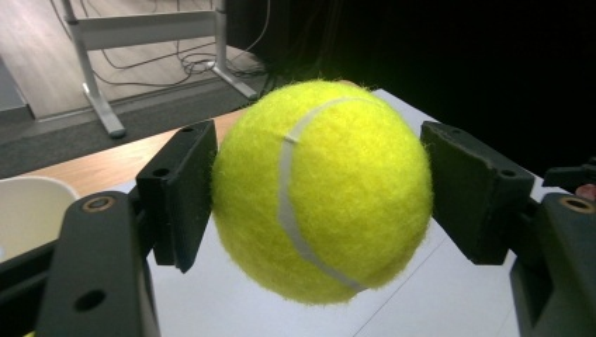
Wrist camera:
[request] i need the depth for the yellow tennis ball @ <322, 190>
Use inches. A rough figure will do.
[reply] 3
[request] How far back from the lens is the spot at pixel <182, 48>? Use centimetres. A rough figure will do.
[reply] 230
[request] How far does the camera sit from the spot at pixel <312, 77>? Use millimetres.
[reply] 1666
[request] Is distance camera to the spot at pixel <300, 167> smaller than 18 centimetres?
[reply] Yes
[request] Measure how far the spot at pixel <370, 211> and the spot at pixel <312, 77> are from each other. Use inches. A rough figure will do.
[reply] 66
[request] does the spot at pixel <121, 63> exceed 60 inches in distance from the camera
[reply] Yes
